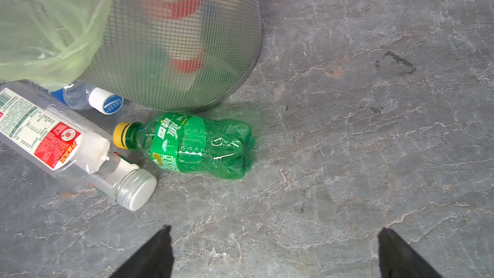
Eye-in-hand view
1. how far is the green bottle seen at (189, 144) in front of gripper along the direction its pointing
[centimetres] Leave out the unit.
14.3
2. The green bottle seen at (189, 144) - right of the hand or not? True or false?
False
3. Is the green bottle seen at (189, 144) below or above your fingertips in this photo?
Above
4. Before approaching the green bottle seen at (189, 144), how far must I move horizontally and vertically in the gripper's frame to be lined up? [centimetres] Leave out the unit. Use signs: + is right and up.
(-9.2, -5.4)
